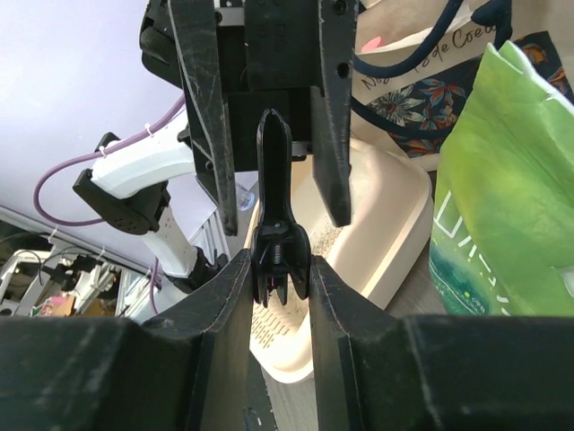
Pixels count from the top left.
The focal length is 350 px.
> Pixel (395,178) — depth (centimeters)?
43.5 cm
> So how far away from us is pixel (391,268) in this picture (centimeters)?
44.4 cm
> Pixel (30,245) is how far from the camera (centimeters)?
94.6 cm
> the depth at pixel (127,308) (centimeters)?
117.5 cm
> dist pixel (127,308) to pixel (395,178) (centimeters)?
106.3 cm
